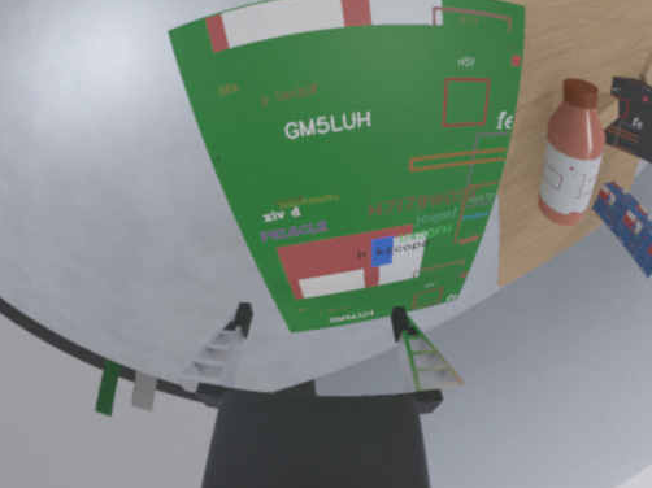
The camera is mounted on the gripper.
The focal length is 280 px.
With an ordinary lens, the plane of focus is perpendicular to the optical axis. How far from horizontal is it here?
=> 46°
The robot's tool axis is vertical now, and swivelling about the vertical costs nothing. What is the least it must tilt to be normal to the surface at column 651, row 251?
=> 90°
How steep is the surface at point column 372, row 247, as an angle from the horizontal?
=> 0°
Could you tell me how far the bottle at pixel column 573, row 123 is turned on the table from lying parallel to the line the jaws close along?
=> 68°
